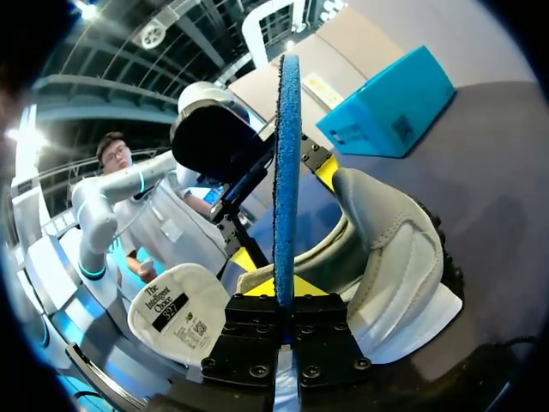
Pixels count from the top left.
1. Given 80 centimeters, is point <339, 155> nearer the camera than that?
yes
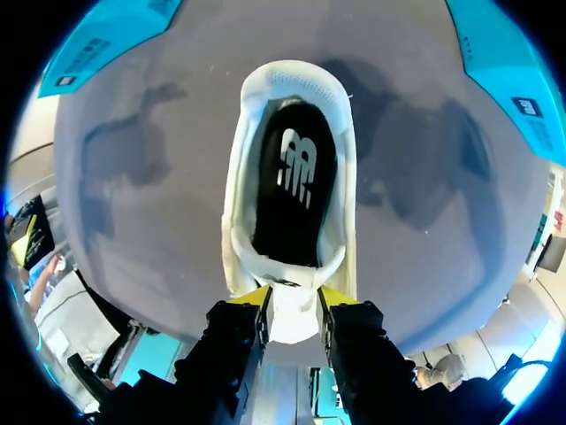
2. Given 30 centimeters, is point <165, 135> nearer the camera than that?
yes
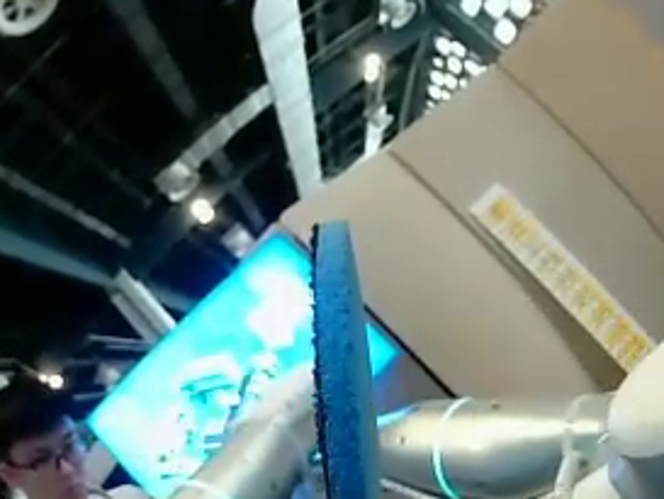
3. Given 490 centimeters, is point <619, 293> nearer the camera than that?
yes
